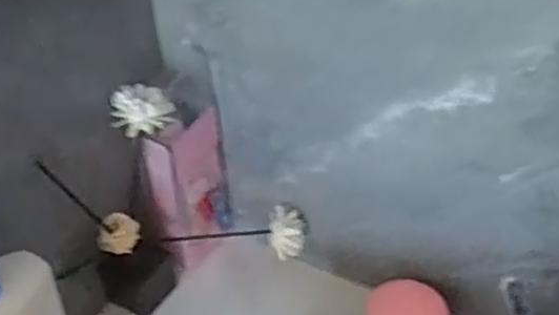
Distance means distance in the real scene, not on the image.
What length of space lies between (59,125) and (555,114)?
0.320 meters

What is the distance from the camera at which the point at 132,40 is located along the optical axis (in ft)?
1.689

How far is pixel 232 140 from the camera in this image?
1.844 ft

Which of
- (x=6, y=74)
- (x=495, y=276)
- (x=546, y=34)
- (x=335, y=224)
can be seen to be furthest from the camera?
(x=335, y=224)

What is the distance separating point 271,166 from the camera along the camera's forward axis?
558 millimetres

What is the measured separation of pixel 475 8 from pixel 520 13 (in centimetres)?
2.5

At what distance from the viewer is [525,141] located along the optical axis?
41.8 centimetres

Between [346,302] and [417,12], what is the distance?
245mm

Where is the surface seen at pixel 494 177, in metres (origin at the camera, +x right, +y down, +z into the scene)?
(0.138, 0.013, 0.445)

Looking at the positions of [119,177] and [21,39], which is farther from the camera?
[119,177]

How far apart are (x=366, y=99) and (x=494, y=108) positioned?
0.285ft

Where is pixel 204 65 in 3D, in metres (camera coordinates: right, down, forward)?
(-0.057, -0.069, 0.533)

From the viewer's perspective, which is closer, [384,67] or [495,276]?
[384,67]

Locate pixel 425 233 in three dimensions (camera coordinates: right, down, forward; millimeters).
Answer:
(107, 56, 508)

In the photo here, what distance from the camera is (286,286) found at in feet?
1.891

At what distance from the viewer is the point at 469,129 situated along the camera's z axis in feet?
1.423

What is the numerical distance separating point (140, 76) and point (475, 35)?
0.254 m

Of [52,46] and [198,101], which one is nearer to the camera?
[52,46]

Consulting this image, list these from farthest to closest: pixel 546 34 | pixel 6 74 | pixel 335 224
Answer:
pixel 335 224, pixel 6 74, pixel 546 34

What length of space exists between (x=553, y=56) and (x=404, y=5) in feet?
0.289

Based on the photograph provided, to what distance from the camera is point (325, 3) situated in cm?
43.6

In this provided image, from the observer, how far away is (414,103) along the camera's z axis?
447 mm

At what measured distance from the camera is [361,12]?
42.5 centimetres
